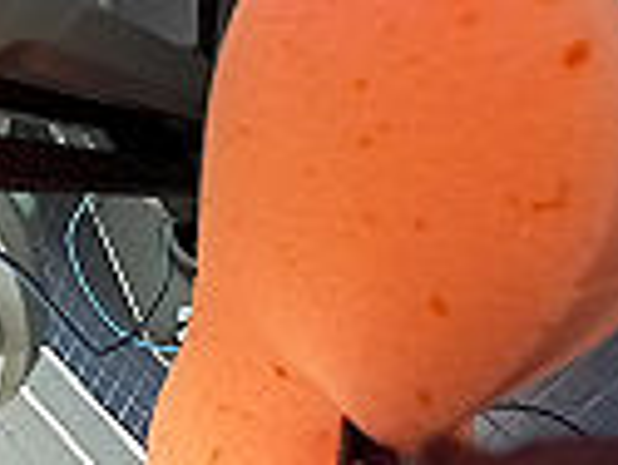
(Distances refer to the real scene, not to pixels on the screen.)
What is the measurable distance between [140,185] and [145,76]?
50 millimetres

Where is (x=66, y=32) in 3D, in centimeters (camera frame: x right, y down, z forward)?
(-8.7, -7.2, 15.4)

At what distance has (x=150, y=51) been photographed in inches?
7.51

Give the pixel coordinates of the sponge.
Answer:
[432, 210]

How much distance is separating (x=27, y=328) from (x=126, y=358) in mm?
514

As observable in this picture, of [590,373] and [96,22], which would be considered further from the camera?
[590,373]

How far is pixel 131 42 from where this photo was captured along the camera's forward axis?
0.181 m

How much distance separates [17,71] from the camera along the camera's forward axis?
14.7 centimetres

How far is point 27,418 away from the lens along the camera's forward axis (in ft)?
3.282

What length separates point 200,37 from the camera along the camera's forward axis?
0.459 metres

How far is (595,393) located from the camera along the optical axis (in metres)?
0.630

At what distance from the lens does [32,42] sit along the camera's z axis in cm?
14.3

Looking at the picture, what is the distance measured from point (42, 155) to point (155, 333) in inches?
15.00

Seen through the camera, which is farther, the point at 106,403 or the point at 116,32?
the point at 106,403

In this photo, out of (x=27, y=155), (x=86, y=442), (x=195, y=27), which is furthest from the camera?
(x=86, y=442)

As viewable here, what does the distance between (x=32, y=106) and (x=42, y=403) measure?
41.31 inches

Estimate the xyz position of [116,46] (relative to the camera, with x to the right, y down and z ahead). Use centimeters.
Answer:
(-7.8, -7.5, 17.4)

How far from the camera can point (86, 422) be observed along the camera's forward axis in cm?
104.8
